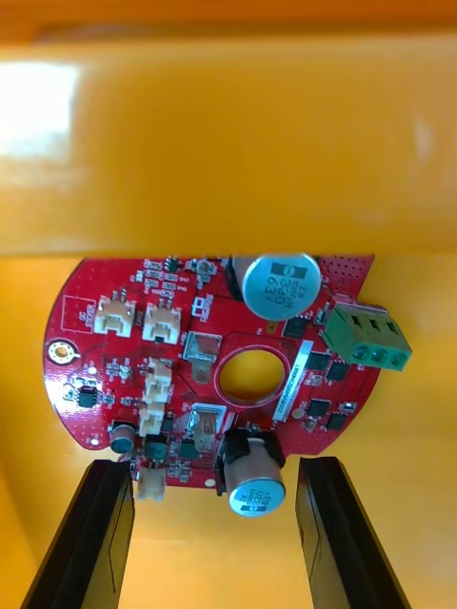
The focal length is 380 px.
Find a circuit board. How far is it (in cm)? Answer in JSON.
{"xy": [92, 383], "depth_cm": 9.8}
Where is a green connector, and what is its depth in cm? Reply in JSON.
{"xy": [352, 335], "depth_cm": 8.6}
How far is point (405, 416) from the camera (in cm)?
11.6
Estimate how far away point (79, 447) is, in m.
0.13
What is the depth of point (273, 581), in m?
0.16
